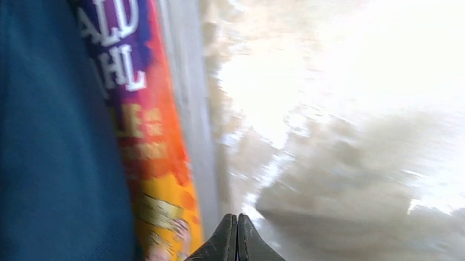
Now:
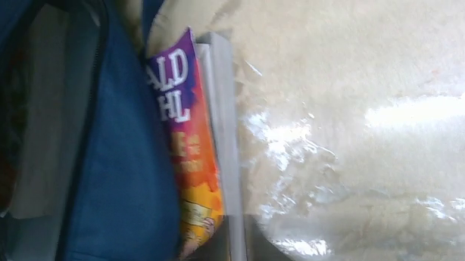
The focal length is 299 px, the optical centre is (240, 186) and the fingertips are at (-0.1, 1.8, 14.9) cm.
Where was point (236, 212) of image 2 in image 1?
[212, 206]
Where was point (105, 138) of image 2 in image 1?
[17, 116]
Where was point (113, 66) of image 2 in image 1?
[19, 5]
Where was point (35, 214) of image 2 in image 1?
out of view
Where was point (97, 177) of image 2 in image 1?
[10, 173]
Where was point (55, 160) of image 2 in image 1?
out of view
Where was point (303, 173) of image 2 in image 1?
[307, 151]
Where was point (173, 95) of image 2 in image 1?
[121, 52]
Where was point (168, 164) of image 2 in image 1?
[114, 147]
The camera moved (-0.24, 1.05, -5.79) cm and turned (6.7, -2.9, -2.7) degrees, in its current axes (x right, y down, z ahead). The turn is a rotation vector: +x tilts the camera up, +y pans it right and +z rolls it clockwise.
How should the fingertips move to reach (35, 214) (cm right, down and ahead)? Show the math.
Match in image 1: out of view, so can't triangulate
Estimated depth ≈ 23.1 cm
Right of the camera ≈ -16.1 cm
Down from the camera ≈ 2.2 cm
From the fingertips = (right, down, depth) - fingertips = (-16.1, 2.2, 23.1) - (-0.1, 1.8, 14.9) = (-16.0, 0.4, 8.2) cm
Between the fingers? no
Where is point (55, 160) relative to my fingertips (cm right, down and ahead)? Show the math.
Match in image 1: out of view, so can't triangulate
Estimated depth ≈ 23.9 cm
Right of the camera ≈ -15.0 cm
Down from the camera ≈ -2.1 cm
From the fingertips = (right, down, depth) - fingertips = (-15.0, -2.1, 23.9) - (-0.1, 1.8, 14.9) = (-14.9, -3.9, 9.0) cm
Between the fingers? no
